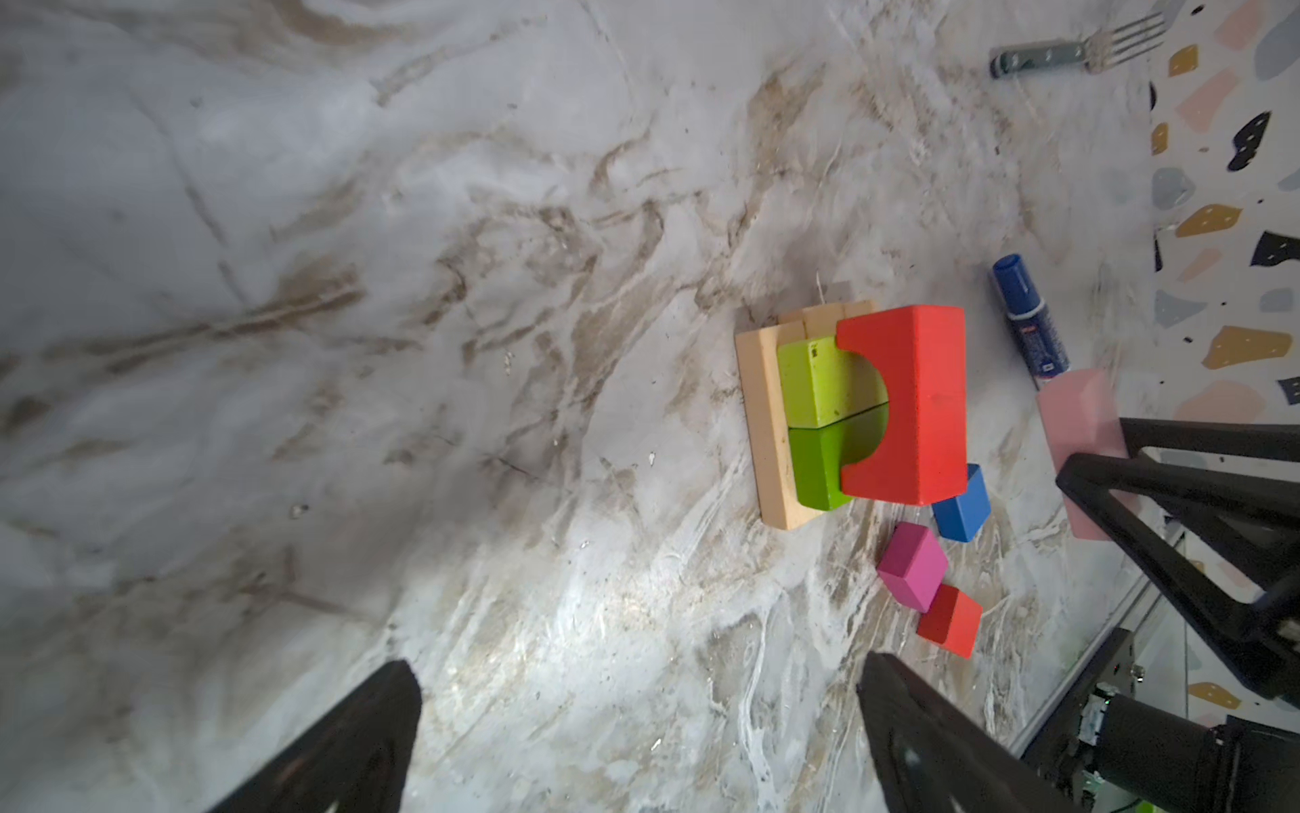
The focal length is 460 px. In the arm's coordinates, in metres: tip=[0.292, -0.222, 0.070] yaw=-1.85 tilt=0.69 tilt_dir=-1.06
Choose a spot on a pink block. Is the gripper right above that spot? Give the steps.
Pink block: pixel (914, 566)
Where the gripper would land: (542, 598)
Gap right in the picture ≈ 0.182 m
Gap up in the picture ≈ -0.012 m (as if seen from straight overhead; perspective puts the point's pixel above the landing spot)
Picture right, in the arm's axes = (cos(yaw), sin(yaw)) = (cos(-1.85), sin(-1.85)) = (-0.276, -0.961)
Picture up, in the arm's axes = (-sin(yaw), cos(yaw)) = (0.961, -0.276)
Move = gap right × picture right + gap up × picture up = 0.182 × (-0.276, -0.961) + (-0.012) × (0.961, -0.276) = (-0.062, -0.172) m
New position = tip + move = (0.292, -0.222) + (-0.062, -0.172) = (0.230, -0.394) m
Distance to move = √((-0.062)² + (-0.172)²) = 0.183 m
Lined up (within 0.02 m)? 0.183 ≥ 0.02, so no
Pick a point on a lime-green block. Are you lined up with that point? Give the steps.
Lime-green block: pixel (833, 385)
Where the gripper would land: (542, 598)
Gap right in the picture ≈ 0.099 m
Gap up in the picture ≈ 0.065 m
Picture right, in the arm's axes = (cos(yaw), sin(yaw)) = (cos(-1.85), sin(-1.85)) = (-0.276, -0.961)
Picture up, in the arm's axes = (-sin(yaw), cos(yaw)) = (0.961, -0.276)
Move = gap right × picture right + gap up × picture up = 0.099 × (-0.276, -0.961) + 0.065 × (0.961, -0.276) = (0.035, -0.113) m
New position = tip + move = (0.292, -0.222) + (0.035, -0.113) = (0.327, -0.335) m
Distance to move = √(0.035² + (-0.113)²) = 0.118 m
Lined up (within 0.02 m)? 0.118 ≥ 0.02, so no
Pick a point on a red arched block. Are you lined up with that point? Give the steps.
Red arched block: pixel (909, 343)
Where the gripper would land: (542, 598)
Gap right in the picture ≈ 0.098 m
Gap up in the picture ≈ 0.075 m
Picture right, in the arm's axes = (cos(yaw), sin(yaw)) = (cos(-1.85), sin(-1.85)) = (-0.276, -0.961)
Picture up, in the arm's axes = (-sin(yaw), cos(yaw)) = (0.961, -0.276)
Move = gap right × picture right + gap up × picture up = 0.098 × (-0.276, -0.961) + 0.075 × (0.961, -0.276) = (0.045, -0.115) m
New position = tip + move = (0.292, -0.222) + (0.045, -0.115) = (0.337, -0.337) m
Distance to move = √(0.045² + (-0.115)²) = 0.123 m
Lined up (within 0.02 m)? 0.123 ≥ 0.02, so no
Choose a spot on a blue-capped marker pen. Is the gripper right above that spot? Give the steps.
Blue-capped marker pen: pixel (1026, 309)
Where the gripper would land: (542, 598)
Gap right in the picture ≈ 0.298 m
Gap up in the picture ≈ 0.119 m
Picture right, in the arm's axes = (cos(yaw), sin(yaw)) = (cos(-1.85), sin(-1.85)) = (-0.276, -0.961)
Picture up, in the arm's axes = (-sin(yaw), cos(yaw)) = (0.961, -0.276)
Move = gap right × picture right + gap up × picture up = 0.298 × (-0.276, -0.961) + 0.119 × (0.961, -0.276) = (0.032, -0.319) m
New position = tip + move = (0.292, -0.222) + (0.032, -0.319) = (0.324, -0.541) m
Distance to move = √(0.032² + (-0.319)²) = 0.321 m
Lined up (within 0.02 m)? 0.321 ≥ 0.02, so no
